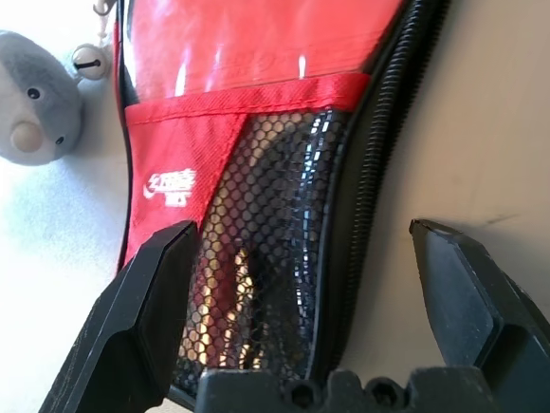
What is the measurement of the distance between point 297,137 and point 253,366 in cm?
8.3

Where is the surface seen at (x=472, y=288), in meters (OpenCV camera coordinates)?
(0.044, 0.018, 0.082)

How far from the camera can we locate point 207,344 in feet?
0.466

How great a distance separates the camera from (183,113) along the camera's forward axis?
6.32 inches

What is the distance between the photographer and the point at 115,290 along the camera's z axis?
84 mm

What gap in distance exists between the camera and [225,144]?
146mm

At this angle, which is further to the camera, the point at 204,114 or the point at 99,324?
the point at 204,114

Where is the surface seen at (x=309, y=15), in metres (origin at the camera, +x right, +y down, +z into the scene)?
(0.012, -0.067, 0.132)

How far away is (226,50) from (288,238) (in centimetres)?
8.1

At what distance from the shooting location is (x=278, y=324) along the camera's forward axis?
0.420 ft

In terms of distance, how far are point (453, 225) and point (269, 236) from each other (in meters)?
0.060

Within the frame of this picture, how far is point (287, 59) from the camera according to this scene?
5.33 inches

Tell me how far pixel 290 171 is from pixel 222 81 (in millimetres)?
50

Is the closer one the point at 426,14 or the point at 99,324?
the point at 99,324

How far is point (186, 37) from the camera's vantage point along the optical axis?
6.32 inches

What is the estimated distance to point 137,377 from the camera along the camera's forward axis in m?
0.080
